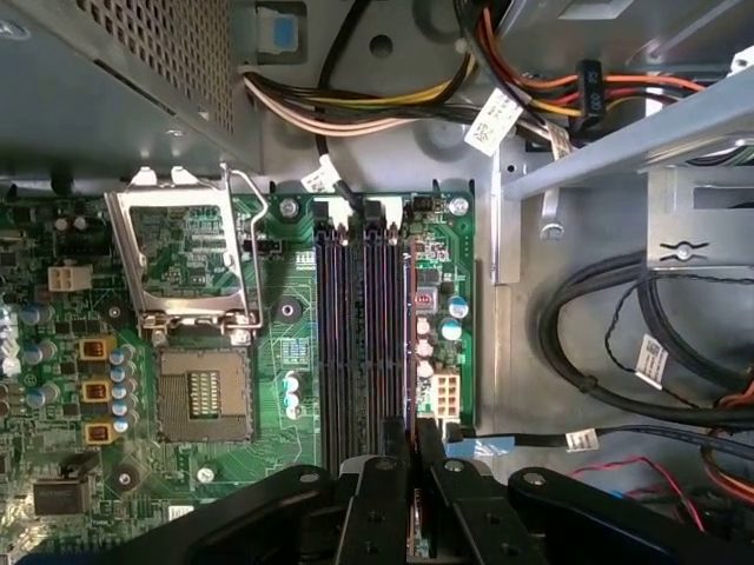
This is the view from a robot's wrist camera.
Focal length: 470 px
1. will need to grip the empty processor socket, how wide is it
Measure in cm.
4
